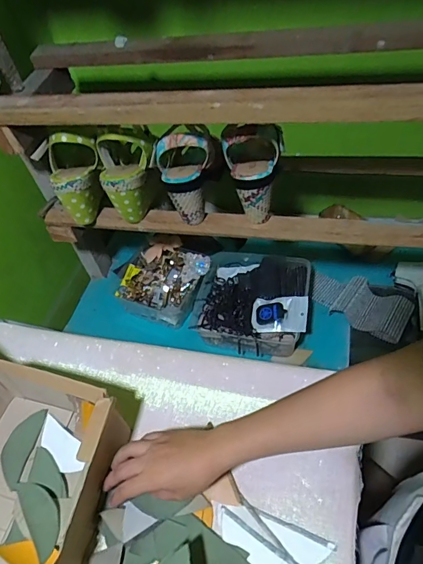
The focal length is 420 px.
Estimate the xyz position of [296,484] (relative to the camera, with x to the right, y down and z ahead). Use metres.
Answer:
(0.103, 0.245, 0.506)

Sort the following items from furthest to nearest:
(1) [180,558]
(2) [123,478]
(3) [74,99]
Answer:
1. (3) [74,99]
2. (2) [123,478]
3. (1) [180,558]

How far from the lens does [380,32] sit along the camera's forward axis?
0.503m

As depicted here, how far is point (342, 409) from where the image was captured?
38.6 cm

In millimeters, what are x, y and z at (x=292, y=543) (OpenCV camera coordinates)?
(91, 294, 468)

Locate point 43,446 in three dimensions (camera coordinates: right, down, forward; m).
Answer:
(-0.227, 0.223, 0.564)

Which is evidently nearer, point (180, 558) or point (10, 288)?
point (180, 558)

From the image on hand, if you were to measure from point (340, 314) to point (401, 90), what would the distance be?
41.4 cm

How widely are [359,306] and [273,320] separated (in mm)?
166

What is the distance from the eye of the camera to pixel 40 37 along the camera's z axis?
0.776 m

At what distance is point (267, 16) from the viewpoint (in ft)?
2.289

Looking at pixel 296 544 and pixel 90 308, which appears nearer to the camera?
pixel 296 544

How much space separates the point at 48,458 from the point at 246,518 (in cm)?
26.9

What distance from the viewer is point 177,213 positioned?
642 millimetres

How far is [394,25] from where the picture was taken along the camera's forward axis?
0.500 metres

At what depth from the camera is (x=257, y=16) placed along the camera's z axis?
0.707 metres

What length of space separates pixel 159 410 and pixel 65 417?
0.444ft

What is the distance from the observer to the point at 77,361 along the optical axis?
0.637 m

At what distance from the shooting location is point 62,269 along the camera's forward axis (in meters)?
0.864

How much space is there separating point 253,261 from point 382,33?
1.421ft

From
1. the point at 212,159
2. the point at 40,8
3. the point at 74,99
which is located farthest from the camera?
the point at 40,8

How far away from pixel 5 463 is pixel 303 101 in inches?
23.20

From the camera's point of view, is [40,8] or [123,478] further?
[40,8]
